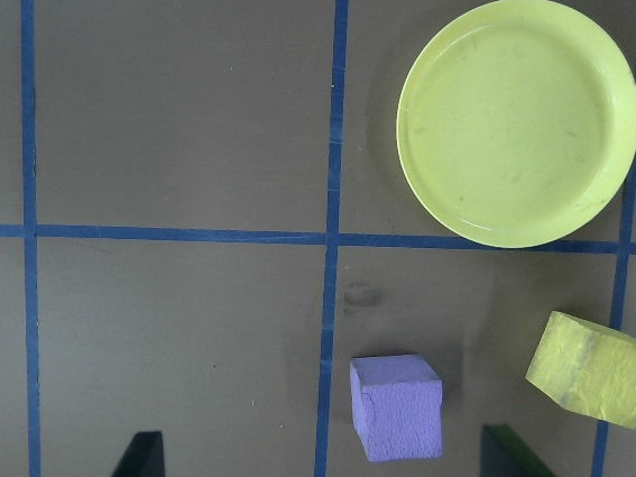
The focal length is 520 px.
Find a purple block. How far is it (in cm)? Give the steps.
Location: (395, 387)
Edges: (394, 355), (400, 458)
Size in pixels = sqrt((400 - 394)^2 + (458 - 355)^2) = 103 px
Physical size ≈ 7.9 cm
Distance = focal length * physical size / size in pixels = 520 * 7.9 / 103 = 39.9 cm
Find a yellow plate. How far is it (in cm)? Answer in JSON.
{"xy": [517, 109], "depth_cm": 40.6}
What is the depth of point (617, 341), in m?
0.369
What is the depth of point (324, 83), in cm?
40.5
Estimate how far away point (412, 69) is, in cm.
38.8
